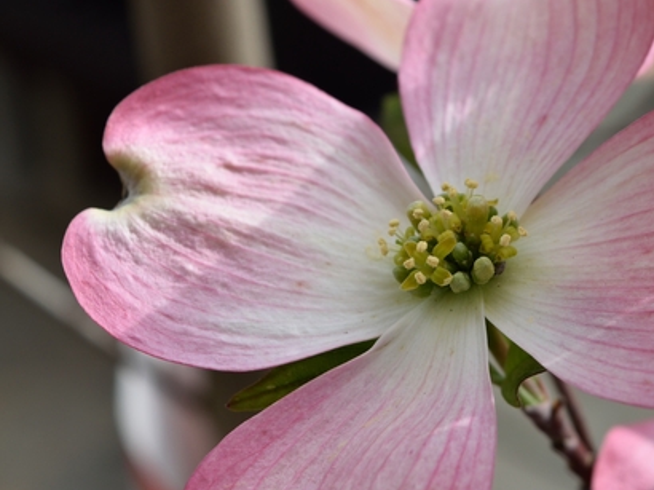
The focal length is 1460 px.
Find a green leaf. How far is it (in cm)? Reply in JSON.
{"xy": [292, 377], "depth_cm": 14.5}
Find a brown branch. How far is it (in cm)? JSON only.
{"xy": [568, 449], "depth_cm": 15.6}
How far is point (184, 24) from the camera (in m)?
0.199
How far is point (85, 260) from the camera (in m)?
0.139
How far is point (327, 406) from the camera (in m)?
0.139
